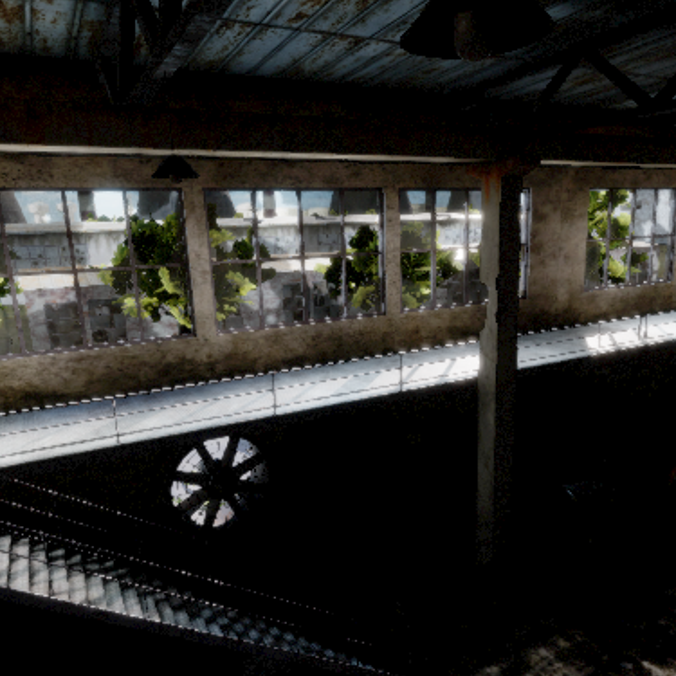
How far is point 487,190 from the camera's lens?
9.77m

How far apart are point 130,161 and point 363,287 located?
2133 cm

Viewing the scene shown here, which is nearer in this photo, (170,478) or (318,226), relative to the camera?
(170,478)

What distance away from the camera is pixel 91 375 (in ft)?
32.5

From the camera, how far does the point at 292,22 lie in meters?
8.14

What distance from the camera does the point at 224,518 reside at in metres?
11.8

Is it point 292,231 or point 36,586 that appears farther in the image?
point 292,231

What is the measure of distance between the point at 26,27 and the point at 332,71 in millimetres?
4783

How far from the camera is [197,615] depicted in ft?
23.0

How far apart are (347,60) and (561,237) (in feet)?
24.4

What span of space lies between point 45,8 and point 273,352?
20.8ft

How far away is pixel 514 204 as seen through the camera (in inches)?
381

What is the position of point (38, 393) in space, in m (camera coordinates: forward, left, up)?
(9.59, 4.94, -0.94)

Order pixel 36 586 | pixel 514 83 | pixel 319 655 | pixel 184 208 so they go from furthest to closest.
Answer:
pixel 514 83, pixel 184 208, pixel 319 655, pixel 36 586

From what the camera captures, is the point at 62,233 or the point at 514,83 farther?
the point at 62,233

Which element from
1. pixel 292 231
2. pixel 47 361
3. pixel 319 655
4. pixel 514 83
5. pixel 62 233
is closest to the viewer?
pixel 319 655

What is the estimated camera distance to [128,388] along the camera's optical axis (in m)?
10.2

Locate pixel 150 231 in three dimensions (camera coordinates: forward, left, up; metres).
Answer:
(24.75, 7.89, 4.44)

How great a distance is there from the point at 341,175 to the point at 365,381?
4.10m

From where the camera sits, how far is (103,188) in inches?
382

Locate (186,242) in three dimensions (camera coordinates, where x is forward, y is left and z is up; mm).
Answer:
(10417, 2687, 1681)

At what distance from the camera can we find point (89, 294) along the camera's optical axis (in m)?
29.6

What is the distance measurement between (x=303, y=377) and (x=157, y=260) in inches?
581
